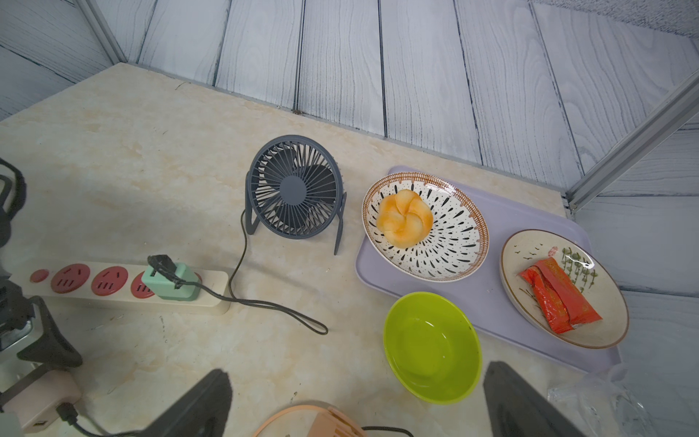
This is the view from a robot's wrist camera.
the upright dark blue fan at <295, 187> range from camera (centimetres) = 32.1
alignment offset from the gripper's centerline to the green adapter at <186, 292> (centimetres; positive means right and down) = [-18.2, +9.3]
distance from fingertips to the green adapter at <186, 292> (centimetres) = 25.7
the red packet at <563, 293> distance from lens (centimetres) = 34.2
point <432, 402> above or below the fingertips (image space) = below
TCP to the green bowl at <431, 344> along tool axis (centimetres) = 15.5
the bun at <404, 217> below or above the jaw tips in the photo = above
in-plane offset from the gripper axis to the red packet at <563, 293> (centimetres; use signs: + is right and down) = [+30.1, +13.5]
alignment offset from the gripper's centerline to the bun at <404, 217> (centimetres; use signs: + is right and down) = [+8.5, +5.9]
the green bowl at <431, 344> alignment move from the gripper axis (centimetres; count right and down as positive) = [+10.4, +16.6]
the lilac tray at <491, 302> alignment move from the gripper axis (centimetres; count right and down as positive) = [+20.8, +15.5]
